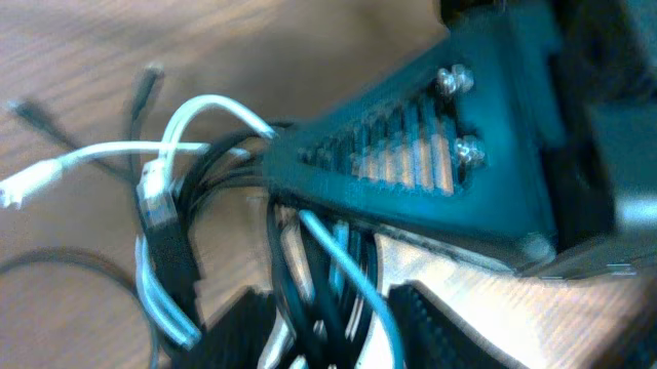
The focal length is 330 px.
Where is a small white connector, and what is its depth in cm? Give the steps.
Pixel: (42, 173)
Edge pixels: (23, 169), (35, 192)
Apparent size = √((35 - 23)² + (192 - 169)²) = 26 px
Actual size ≈ 2.0 cm
Depth = focal length · actual size / apparent size = 330 · 2.0 / 26 = 25.4 cm
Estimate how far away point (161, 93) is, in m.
0.264
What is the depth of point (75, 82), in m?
0.260
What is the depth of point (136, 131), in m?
0.256
